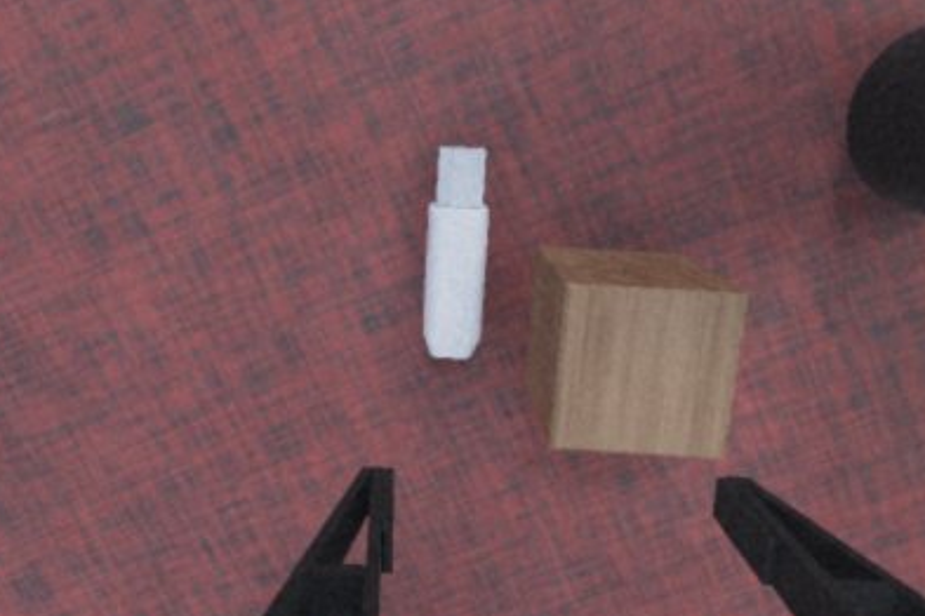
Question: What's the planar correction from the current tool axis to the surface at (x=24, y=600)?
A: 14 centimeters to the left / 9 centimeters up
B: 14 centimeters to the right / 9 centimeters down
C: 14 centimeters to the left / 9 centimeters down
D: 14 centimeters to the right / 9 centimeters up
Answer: C

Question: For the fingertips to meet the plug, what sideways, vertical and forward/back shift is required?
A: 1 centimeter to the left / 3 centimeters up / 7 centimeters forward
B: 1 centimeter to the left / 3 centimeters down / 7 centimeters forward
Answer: A

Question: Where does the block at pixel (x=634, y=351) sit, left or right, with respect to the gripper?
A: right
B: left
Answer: A

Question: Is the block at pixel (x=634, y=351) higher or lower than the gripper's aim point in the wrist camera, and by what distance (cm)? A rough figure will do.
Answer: 1 centimeter up

